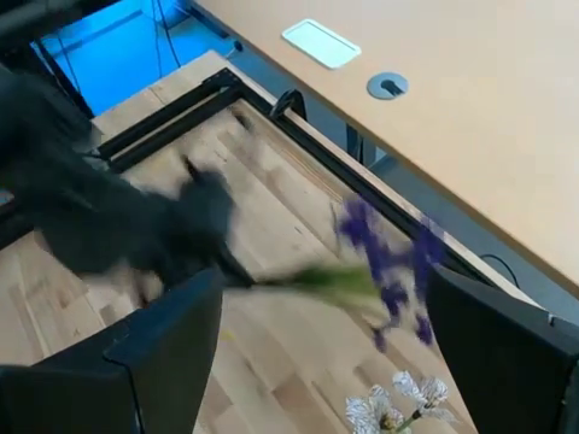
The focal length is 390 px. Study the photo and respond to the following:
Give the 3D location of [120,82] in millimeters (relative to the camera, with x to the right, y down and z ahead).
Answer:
(-926, -735, 2133)

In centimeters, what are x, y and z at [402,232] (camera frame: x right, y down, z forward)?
(16.2, 2.2, 56.2)

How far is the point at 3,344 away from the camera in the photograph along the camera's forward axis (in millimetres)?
557

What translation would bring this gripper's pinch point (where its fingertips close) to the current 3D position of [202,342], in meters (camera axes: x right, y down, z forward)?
(-0.031, 0.010, -0.021)

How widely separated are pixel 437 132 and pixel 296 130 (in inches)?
9.47

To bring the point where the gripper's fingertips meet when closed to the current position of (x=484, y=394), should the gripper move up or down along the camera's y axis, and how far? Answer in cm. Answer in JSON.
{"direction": "down", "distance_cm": 1.8}

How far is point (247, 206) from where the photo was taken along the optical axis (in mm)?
627

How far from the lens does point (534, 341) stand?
6.5 cm

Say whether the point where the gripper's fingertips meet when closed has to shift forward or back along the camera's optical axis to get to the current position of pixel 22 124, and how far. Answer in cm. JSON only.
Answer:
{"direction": "forward", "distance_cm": 14.4}

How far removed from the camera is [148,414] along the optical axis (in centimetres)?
6.4

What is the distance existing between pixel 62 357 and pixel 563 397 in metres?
0.078

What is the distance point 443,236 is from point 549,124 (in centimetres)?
29.4

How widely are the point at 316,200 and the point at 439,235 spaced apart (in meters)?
0.188

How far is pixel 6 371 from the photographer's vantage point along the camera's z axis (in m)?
0.037

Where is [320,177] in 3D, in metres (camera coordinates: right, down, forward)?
(0.050, -0.064, 0.638)

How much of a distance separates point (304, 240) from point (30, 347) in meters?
0.417

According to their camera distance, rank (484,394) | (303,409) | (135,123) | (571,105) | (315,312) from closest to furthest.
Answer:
(484,394), (303,409), (315,312), (571,105), (135,123)

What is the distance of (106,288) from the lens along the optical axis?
1.917 feet

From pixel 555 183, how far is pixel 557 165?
3.6 centimetres

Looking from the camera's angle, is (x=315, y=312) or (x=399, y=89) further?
(x=399, y=89)

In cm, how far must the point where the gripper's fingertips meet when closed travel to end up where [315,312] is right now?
42.5

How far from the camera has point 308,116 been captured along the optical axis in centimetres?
77.1

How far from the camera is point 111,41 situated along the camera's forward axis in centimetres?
237.6

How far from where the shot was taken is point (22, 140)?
0.253m

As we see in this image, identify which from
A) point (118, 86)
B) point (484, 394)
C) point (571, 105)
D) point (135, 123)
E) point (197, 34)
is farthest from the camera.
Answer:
point (197, 34)

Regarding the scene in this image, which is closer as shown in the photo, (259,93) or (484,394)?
(484,394)
